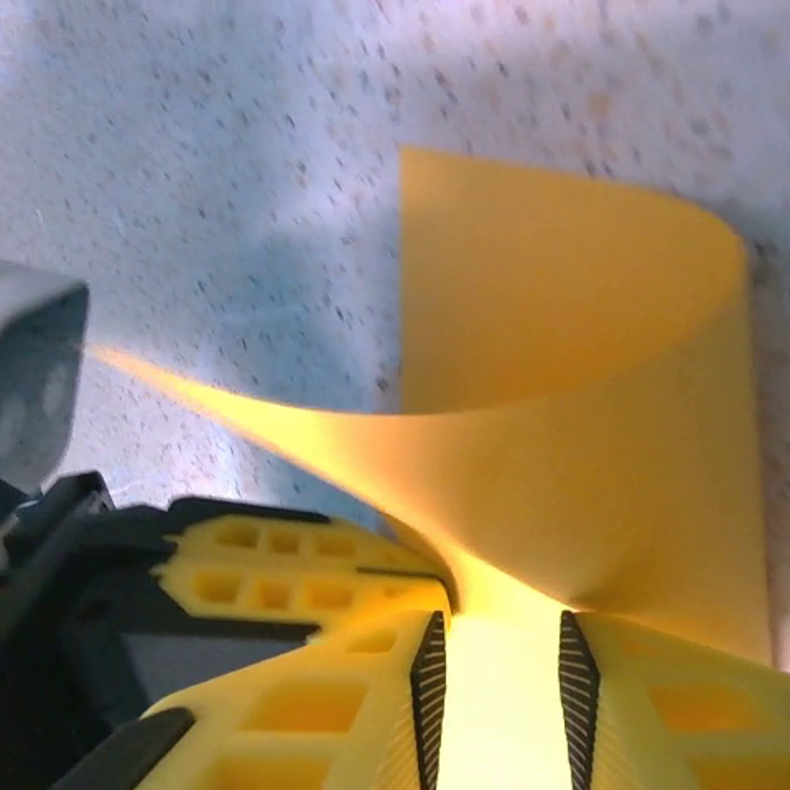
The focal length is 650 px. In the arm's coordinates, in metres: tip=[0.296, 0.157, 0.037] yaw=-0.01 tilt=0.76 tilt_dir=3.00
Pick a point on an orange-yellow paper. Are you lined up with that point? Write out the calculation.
Orange-yellow paper: pixel (568, 448)
Spot straight below the gripper: (598, 567)
Error right in the image ≈ -0.007 m
Error up in the image ≈ 0.020 m
Image right, in the arm's axes = (cos(yaw), sin(yaw)) = (cos(-0.01), sin(-0.01)) = (1.000, -0.010)
Image up, in the arm's axes = (-sin(yaw), cos(yaw)) = (0.010, 1.000)
Move = error right × image right + error up × image up = -0.007 × (1.000, -0.010) + 0.020 × (0.010, 1.000) = (-0.007, 0.020) m
Target = tip + move = (0.296, 0.157) + (-0.007, 0.020) = (0.289, 0.177) m
Length of the move = √((-0.007)² + 0.020²) = 0.021 m
Lined up (within 0.02 m)? 0.021 ≥ 0.02, so no
